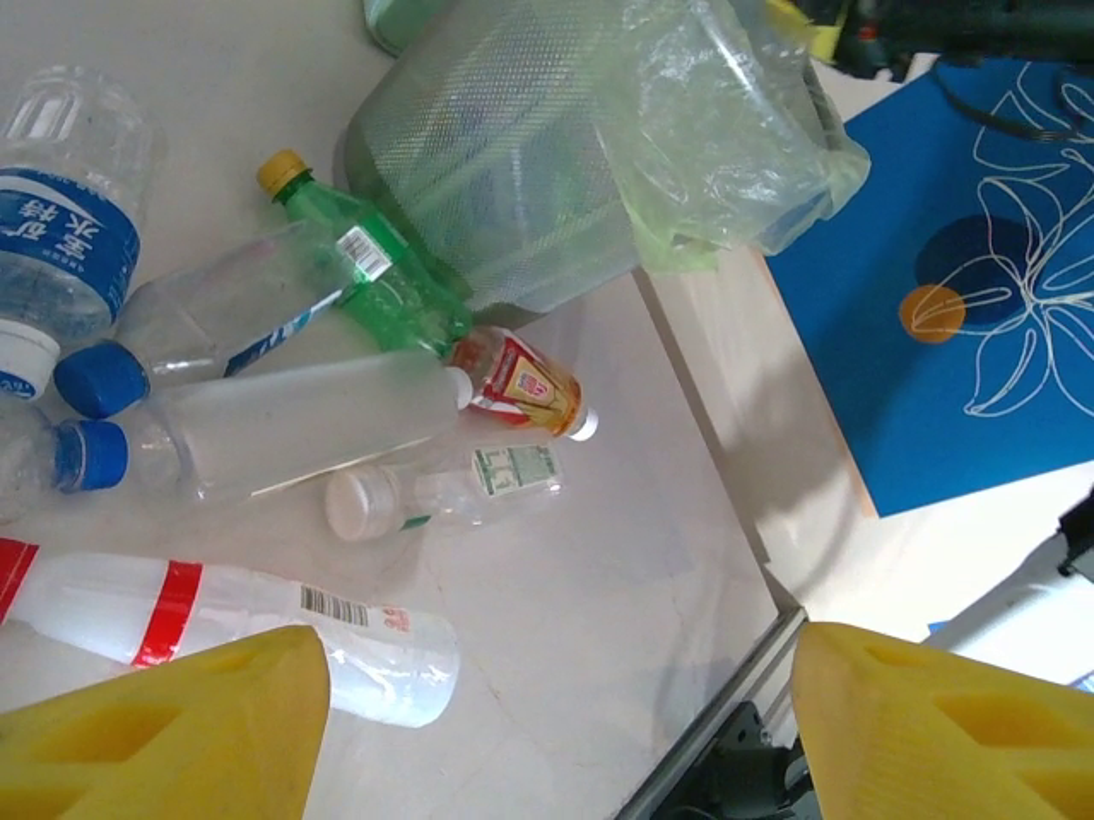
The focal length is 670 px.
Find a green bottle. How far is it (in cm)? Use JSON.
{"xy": [400, 303], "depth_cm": 42.8}
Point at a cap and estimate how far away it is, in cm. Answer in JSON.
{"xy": [99, 380], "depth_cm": 28.4}
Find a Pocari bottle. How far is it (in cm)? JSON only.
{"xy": [77, 140], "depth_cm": 29.6}
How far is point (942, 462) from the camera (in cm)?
70.4
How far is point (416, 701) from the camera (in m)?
0.321
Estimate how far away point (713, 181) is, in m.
0.354
